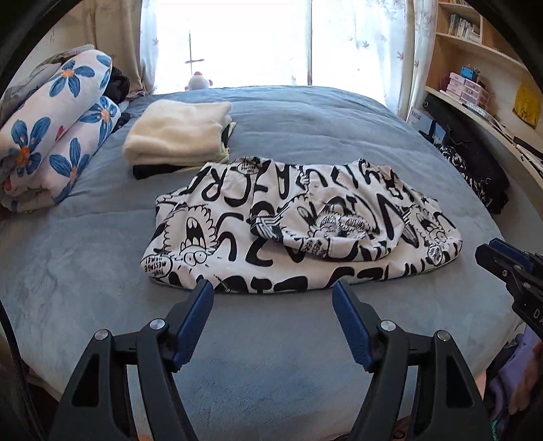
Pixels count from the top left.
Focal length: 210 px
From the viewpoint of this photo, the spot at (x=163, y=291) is 30 cm away.
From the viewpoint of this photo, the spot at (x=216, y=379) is 22 cm away.
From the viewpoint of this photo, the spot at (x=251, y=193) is 40 cm away.
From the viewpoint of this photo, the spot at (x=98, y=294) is 28 cm away.
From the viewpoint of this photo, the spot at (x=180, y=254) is 31 cm away.
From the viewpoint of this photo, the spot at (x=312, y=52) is 87 cm away.
